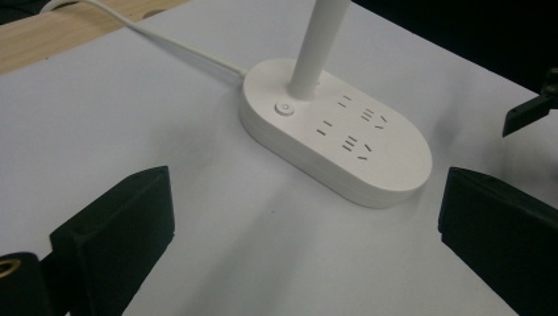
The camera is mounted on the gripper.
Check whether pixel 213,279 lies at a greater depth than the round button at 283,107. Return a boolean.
false
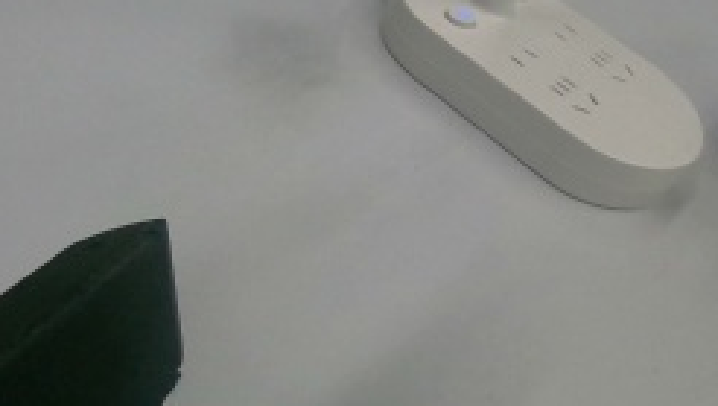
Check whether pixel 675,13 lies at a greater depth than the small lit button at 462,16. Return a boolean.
true
